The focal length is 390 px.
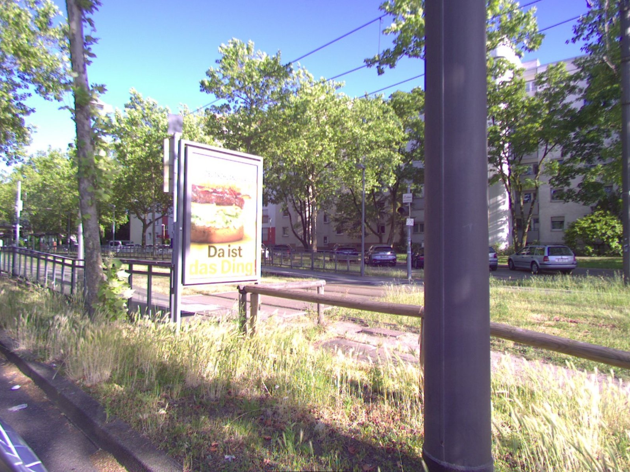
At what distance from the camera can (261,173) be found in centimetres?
636

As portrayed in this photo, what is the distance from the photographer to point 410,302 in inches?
348

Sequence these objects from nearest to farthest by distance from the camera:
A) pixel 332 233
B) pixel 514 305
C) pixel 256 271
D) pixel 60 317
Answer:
pixel 256 271 < pixel 60 317 < pixel 514 305 < pixel 332 233

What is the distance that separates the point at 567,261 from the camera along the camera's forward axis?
1894 centimetres

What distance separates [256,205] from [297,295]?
196 inches

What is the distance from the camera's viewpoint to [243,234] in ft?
19.7

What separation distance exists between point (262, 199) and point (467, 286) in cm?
731

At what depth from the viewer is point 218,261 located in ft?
18.7

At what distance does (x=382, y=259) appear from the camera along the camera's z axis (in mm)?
25890

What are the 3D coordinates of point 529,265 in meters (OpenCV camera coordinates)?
(11.20, 1.53, 20.65)

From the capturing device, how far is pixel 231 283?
5876mm

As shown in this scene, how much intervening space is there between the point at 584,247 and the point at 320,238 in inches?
1140

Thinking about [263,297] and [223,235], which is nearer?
[223,235]

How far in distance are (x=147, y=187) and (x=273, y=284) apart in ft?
120

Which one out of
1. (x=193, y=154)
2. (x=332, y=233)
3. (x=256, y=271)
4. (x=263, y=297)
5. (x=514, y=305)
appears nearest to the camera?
(x=193, y=154)

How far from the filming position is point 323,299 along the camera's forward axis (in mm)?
9879

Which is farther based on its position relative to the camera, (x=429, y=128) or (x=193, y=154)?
(x=193, y=154)

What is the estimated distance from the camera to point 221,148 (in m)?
5.82

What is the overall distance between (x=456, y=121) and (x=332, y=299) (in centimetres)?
791

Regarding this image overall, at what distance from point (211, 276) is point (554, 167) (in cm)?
3359

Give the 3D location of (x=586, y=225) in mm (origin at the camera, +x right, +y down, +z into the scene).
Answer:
(22444, -866, 32599)

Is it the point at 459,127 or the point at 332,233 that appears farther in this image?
the point at 332,233

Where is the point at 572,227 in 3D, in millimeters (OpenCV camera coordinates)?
(22220, -752, 34093)
